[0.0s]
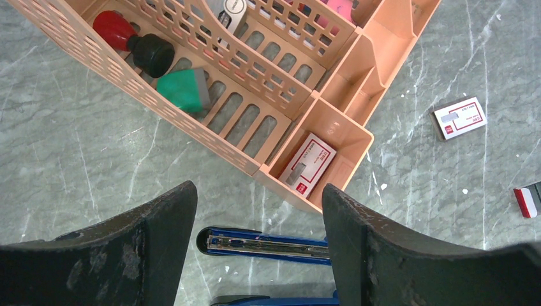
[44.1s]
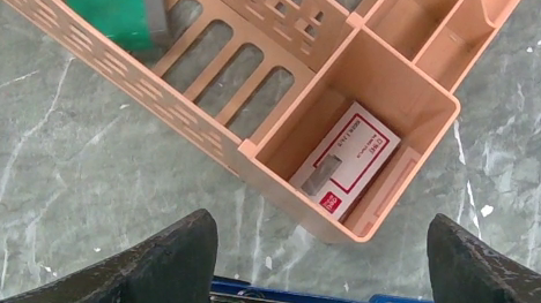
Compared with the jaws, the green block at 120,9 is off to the left.
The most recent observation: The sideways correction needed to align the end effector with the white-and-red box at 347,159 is 0.009 metres right.
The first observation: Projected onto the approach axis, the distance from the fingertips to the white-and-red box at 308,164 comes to 0.104 metres.
